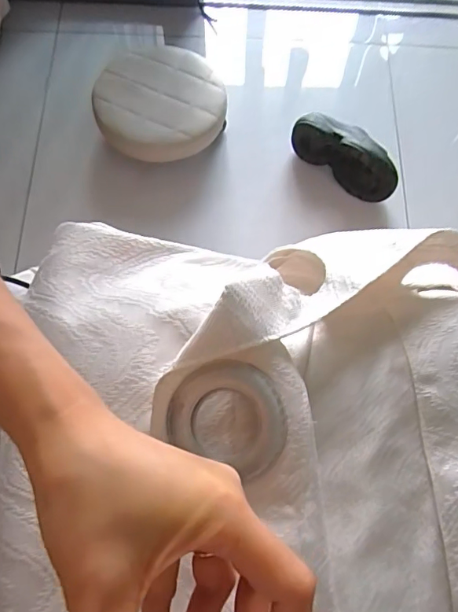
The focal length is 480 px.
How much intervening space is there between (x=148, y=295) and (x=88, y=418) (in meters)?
0.173

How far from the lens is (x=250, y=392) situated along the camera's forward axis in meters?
0.293

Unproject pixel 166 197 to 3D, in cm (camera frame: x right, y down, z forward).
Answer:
(-14.3, -24.8, 112.9)

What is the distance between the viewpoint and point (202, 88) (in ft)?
3.256

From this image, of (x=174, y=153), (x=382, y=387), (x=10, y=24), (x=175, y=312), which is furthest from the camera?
(x=10, y=24)

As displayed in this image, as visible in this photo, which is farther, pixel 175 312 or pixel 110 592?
pixel 175 312

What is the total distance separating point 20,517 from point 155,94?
0.899 metres

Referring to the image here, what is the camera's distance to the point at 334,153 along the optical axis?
38.80 inches

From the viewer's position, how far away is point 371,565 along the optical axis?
28.3cm

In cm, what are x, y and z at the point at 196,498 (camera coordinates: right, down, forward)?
(-1.3, 7.4, 18.5)

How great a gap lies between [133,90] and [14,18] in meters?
0.386

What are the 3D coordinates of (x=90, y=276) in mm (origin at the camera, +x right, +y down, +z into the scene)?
(-105, -22, 375)

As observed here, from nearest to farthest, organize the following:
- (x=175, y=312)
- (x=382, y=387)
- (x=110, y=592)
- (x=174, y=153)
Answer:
(x=110, y=592) → (x=382, y=387) → (x=175, y=312) → (x=174, y=153)

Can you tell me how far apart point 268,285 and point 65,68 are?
3.581 ft

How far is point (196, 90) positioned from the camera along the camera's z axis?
99.3 cm

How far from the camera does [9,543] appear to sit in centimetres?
28.0

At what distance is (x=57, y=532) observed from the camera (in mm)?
173

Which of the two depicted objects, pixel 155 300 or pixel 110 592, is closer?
pixel 110 592

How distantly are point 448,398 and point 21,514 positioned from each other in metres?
0.279

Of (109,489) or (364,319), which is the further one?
(364,319)

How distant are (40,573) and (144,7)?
1.225m

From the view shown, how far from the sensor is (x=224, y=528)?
0.181 metres

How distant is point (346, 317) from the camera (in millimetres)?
359
